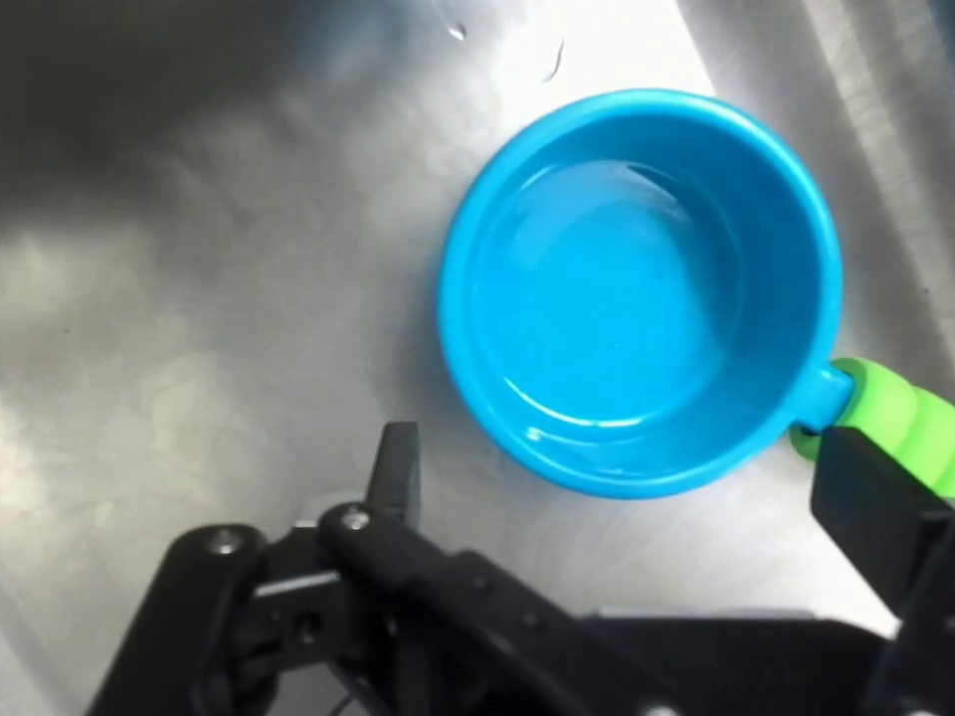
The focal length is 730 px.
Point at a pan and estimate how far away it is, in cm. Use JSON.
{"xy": [622, 289], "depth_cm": 24.4}
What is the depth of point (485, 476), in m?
0.252
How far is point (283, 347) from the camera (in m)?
0.238
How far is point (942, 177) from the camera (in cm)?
24.4
